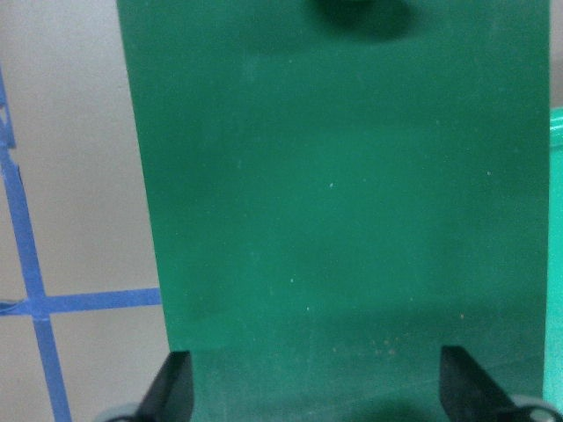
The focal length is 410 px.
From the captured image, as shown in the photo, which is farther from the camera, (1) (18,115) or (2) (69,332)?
(2) (69,332)

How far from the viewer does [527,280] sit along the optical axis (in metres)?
0.161

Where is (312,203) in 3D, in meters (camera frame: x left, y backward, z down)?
(-0.011, -0.156, -0.003)

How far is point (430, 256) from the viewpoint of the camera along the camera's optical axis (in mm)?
160

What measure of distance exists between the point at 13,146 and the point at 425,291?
21.5 cm

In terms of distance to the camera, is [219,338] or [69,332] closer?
[219,338]

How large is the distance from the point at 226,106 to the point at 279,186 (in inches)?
1.38

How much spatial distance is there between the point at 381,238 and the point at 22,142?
19.0cm

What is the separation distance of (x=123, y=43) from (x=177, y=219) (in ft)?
0.214

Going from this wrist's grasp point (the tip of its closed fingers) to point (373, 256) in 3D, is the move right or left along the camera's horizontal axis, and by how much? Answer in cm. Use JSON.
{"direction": "right", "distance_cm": 2.3}

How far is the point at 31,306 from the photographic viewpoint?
9.04 inches

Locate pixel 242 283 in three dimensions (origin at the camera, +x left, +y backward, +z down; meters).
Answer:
(0.016, -0.160, 0.028)

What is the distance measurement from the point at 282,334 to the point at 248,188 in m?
0.060

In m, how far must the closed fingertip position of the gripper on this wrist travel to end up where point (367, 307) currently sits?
0.029

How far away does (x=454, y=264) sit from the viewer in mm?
160

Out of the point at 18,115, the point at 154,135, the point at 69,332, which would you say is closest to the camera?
the point at 154,135

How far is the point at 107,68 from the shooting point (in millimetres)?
209

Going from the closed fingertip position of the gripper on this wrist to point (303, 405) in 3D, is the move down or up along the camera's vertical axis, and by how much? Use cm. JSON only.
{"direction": "down", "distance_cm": 2.3}

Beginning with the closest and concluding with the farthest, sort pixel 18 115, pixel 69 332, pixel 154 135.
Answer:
pixel 154 135 → pixel 18 115 → pixel 69 332

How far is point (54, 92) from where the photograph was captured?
0.210m

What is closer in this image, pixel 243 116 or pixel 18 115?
pixel 243 116

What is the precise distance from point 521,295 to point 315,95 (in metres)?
0.113

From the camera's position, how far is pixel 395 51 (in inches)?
5.75

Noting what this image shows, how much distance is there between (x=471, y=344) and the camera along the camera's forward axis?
0.166 meters

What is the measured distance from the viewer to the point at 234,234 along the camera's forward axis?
157 mm

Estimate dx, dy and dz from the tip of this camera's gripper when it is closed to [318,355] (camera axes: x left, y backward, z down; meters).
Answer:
(-0.003, -0.005, 0.001)

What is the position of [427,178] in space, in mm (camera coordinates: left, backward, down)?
(-54, -154, -12)
